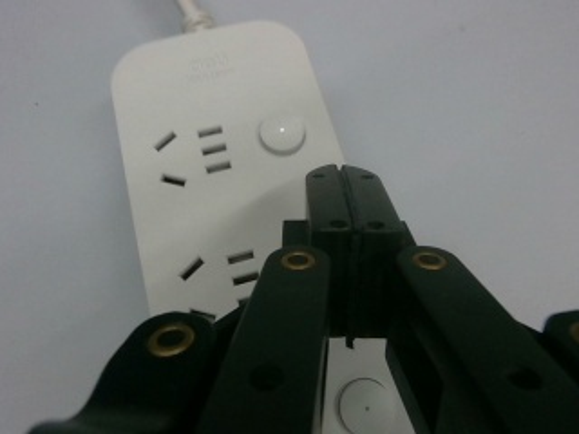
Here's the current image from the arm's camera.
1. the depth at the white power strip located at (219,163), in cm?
12.4 centimetres
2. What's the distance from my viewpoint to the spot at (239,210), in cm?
12.0 centimetres
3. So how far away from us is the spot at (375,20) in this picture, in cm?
18.1 centimetres
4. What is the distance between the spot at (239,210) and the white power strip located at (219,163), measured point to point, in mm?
17 millimetres
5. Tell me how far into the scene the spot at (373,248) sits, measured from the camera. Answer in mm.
81 millimetres
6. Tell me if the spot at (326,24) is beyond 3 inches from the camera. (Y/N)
Y
